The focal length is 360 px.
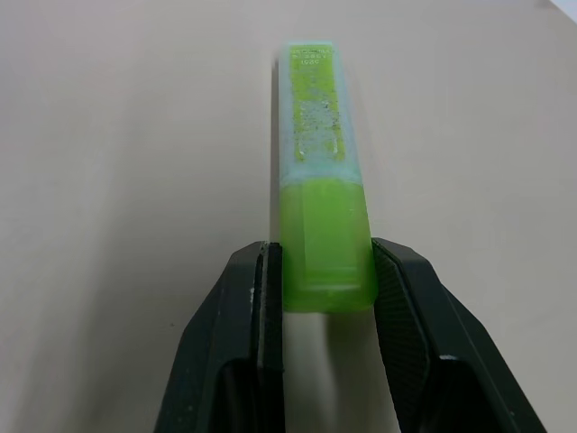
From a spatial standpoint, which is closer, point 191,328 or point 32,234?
point 191,328

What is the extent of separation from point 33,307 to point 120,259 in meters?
0.024

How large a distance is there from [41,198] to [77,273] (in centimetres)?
2.9

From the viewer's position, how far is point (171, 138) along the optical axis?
0.128 m

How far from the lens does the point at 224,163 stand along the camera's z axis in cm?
12.4

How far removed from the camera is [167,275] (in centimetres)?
10.2

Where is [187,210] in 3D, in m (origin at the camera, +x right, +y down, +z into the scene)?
(-0.030, -0.002, 0.112)

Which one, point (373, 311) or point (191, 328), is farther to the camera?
point (373, 311)

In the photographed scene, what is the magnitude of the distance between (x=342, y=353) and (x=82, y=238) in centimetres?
8.1

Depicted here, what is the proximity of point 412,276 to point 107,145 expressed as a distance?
0.108 metres

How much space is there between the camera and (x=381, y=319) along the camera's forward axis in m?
0.081

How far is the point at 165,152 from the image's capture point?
0.124 m

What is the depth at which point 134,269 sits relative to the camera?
0.333 feet

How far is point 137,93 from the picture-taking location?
13.9 cm

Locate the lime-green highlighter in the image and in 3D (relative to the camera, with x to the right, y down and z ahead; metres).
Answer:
(321, 203), at (0.010, -0.003, 0.093)

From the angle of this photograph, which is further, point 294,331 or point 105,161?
point 105,161

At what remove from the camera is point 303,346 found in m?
0.089

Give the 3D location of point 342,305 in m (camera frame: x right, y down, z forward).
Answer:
(0.014, 0.021, 0.082)
